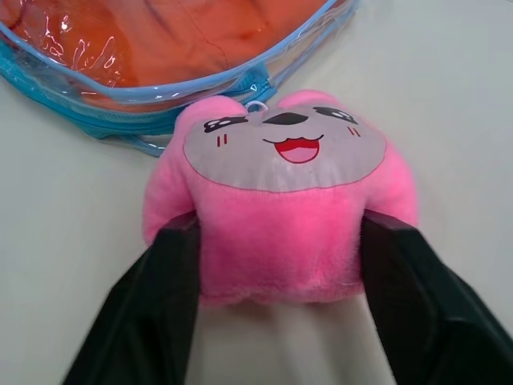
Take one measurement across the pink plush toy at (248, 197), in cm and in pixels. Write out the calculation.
Actual span: about 8.1 cm
Endpoints: (145, 200), (414, 193)
Span in the image = sqrt((414 - 145)^2 + (200 - 193)^2) = 269 px
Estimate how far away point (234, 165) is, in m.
0.084
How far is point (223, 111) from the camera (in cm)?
12.1
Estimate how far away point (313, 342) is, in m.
0.102
